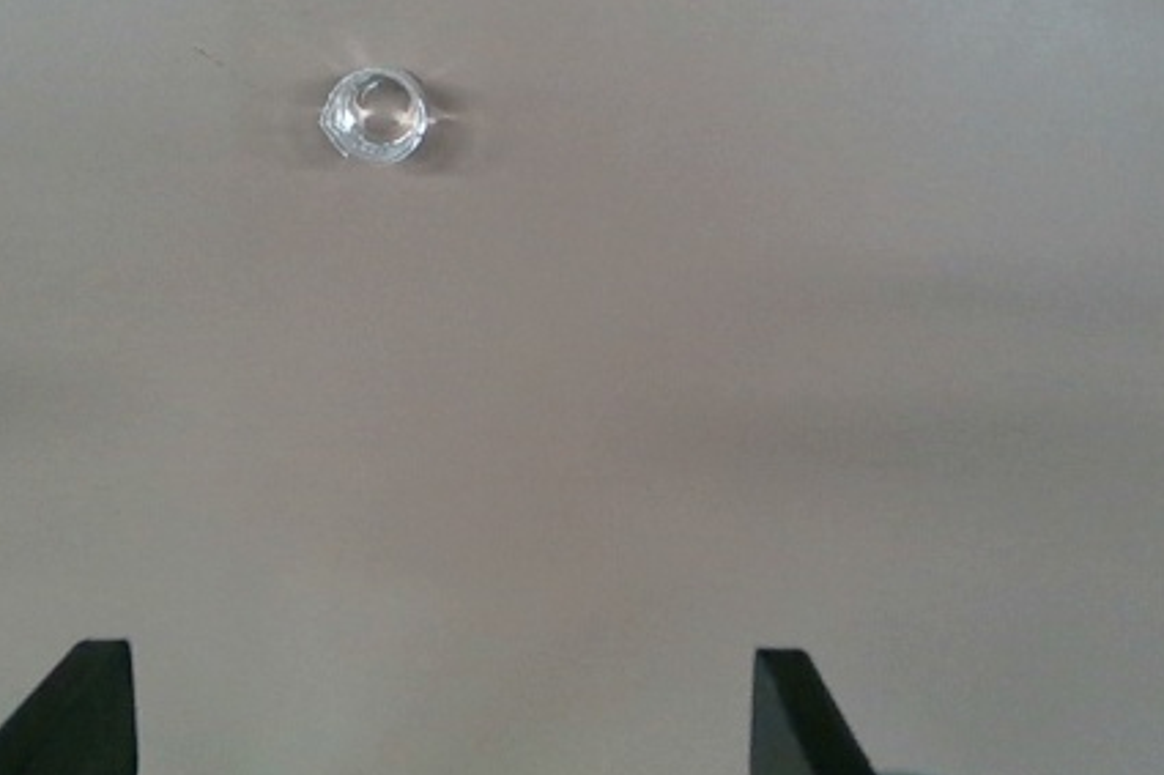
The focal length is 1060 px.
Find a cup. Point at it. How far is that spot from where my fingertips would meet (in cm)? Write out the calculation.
Where the fingertips would meet: at (451, 673), depth ≈ 16.4 cm
Cup: at (376, 116), depth ≈ 58.3 cm
Ahead = object depth − fingertip depth = 58.3 − 16.4 = 41.9 cm
Right of the fingertips ≈ -6.9 cm
Down from the fingertips ≈ -15.4 cm
Straight-line distance = √(ahead² + right² + down²) = √(41.9² + (-6.9)² + (-15.4)²) = 45.2 cm
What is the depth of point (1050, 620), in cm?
67.6
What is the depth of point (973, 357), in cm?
62.9
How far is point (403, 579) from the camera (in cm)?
65.6
